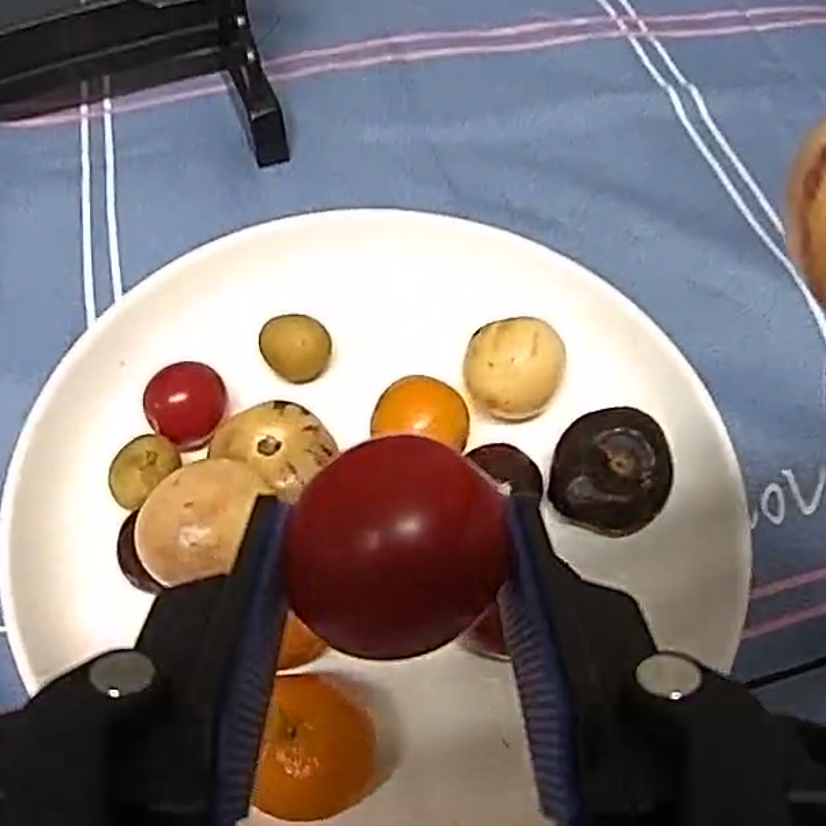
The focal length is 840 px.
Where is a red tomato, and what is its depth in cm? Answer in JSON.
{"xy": [394, 563], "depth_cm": 10.0}
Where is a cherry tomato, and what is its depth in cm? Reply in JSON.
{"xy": [183, 398], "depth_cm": 29.0}
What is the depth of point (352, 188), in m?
0.399
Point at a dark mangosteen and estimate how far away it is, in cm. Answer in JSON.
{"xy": [611, 469], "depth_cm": 27.9}
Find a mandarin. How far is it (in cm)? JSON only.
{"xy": [308, 748], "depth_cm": 20.8}
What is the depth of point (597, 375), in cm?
31.4
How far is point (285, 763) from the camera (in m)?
0.206
